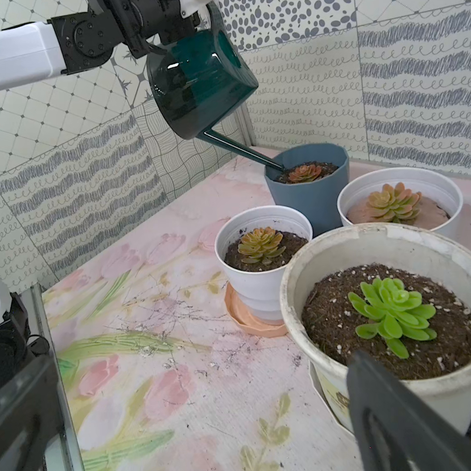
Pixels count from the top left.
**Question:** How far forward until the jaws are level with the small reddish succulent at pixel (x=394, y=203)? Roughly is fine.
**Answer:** 27 cm from the fingertips.

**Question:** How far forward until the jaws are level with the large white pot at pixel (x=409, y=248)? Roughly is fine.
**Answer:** 19 cm from the fingertips.

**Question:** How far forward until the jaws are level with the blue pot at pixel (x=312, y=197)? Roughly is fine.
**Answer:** 36 cm from the fingertips.

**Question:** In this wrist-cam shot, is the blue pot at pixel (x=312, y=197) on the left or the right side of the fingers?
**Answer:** The blue pot at pixel (x=312, y=197)? right.

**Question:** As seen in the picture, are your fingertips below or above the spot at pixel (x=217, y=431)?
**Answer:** The fingertips appear above the spot at pixel (x=217, y=431) in the picture.

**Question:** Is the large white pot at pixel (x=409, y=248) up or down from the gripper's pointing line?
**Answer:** In the gripper's frame, pointing straight at the large white pot at pixel (x=409, y=248) requires the gripper to move down.

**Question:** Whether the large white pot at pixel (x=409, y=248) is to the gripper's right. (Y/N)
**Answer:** Y

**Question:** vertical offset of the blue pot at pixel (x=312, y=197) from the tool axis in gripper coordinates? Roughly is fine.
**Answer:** For the arm to point straight at the blue pot at pixel (x=312, y=197), its up/down shift in the gripper's own frame is 13 cm down.

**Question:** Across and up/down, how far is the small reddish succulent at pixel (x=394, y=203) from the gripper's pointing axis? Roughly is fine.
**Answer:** To line the gripper up with the small reddish succulent at pixel (x=394, y=203) in its own frame, it should move 24 cm to the right and 9 cm down.

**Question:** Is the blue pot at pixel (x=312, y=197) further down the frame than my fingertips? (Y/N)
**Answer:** N.

